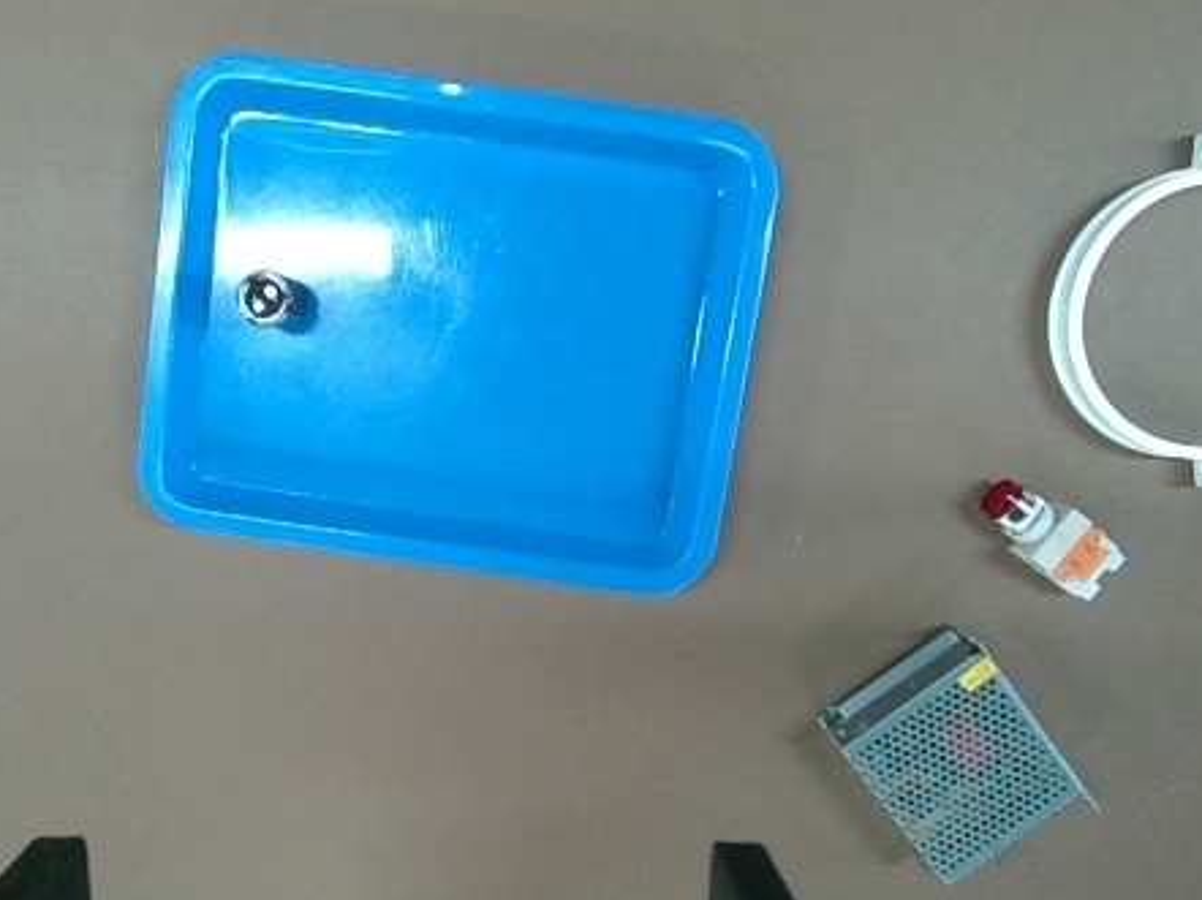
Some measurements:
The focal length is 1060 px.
Query: The blue tray at (520,275) less wide than 400 millimetres?
A) No
B) Yes
Result: B)
Query: The blue tray at (520,275) is how far from the camera?
A) 607 millimetres
B) 855 millimetres
C) 431 millimetres
Result: A)
